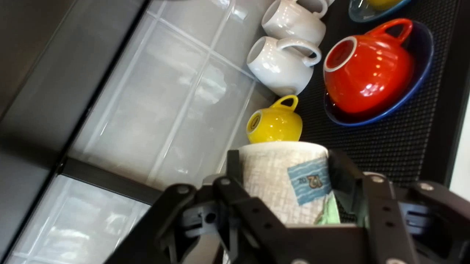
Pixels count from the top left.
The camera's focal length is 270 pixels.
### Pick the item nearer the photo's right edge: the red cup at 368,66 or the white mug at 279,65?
The red cup.

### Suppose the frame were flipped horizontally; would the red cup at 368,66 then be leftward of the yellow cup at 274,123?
Yes.

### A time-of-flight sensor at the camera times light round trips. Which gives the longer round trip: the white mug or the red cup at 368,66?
The white mug.

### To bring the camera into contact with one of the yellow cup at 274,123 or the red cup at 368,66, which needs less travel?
The red cup.

